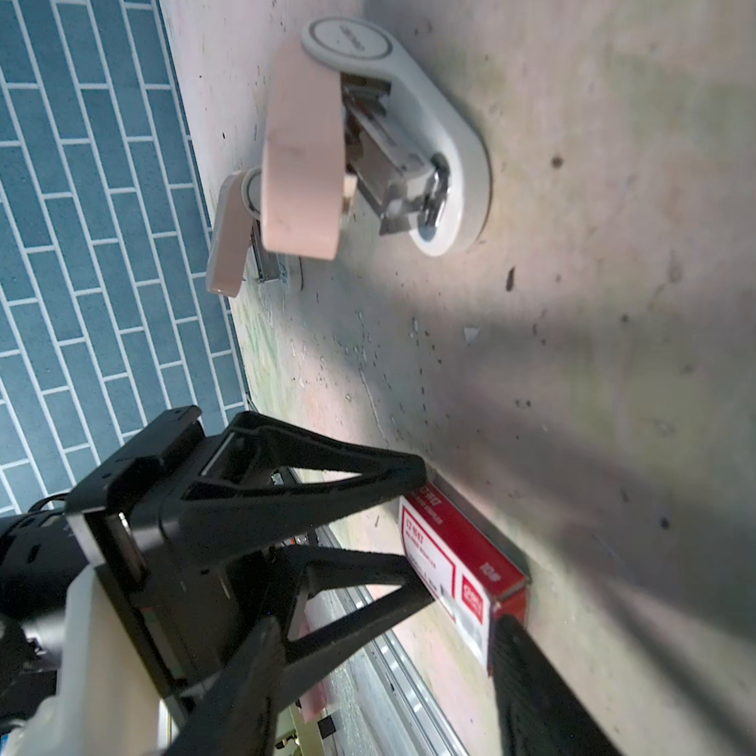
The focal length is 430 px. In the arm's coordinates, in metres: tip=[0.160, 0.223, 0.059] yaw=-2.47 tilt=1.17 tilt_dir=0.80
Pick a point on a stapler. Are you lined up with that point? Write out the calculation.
Stapler: at (452, 131)
Going straight down, the gripper lands at: (540, 561)
Error right in the image ≈ -0.046 m
Error up in the image ≈ 0.089 m
Image right, in the arm's axes = (cos(yaw), sin(yaw)) = (cos(-2.47), sin(-2.47)) = (-0.783, -0.622)
Image up, in the arm's axes = (-sin(yaw), cos(yaw)) = (0.622, -0.783)
Move = error right * image right + error up * image up = -0.046 * (-0.783, -0.622) + 0.089 * (0.622, -0.783) = (0.091, -0.041) m
Target = tip + move = (0.160, 0.223) + (0.091, -0.041) = (0.251, 0.182) m
Length of the move = sqrt(0.091^2 + (-0.041)^2) = 0.100 m
Lined up (within 0.02 m)? 0.100 >= 0.02, so no
